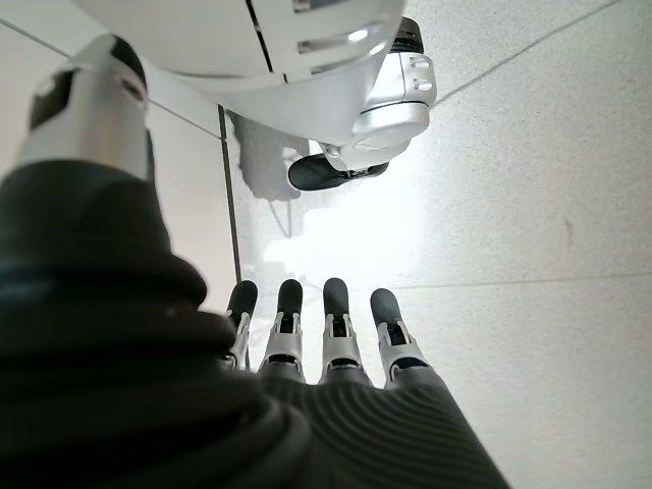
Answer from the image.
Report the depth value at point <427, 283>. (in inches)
22.9 inches.

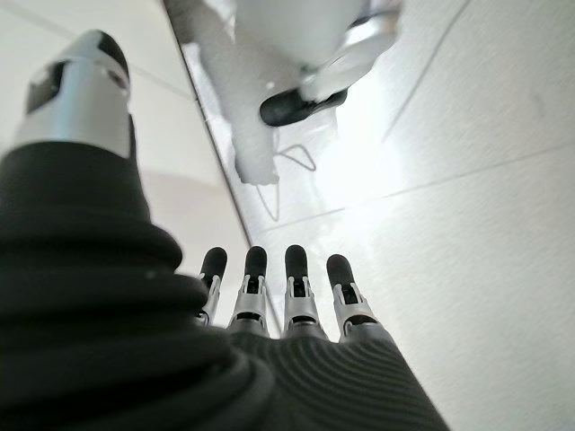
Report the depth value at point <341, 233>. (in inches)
22.8 inches.

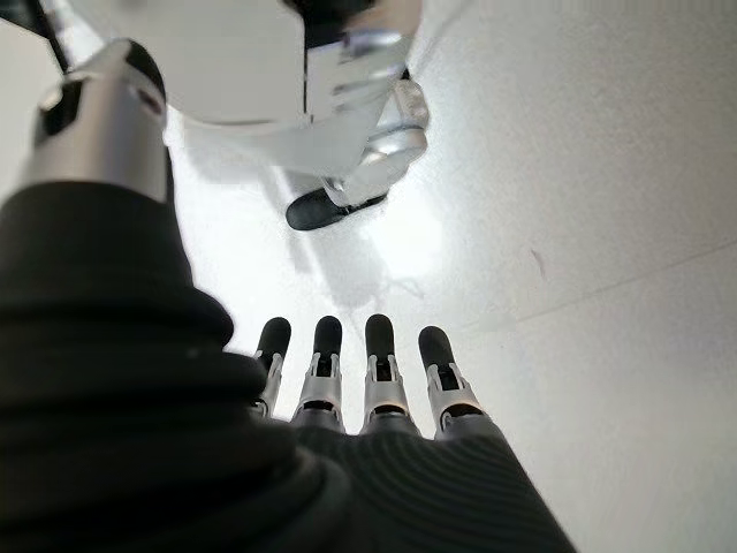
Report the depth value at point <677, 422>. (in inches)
24.9 inches.

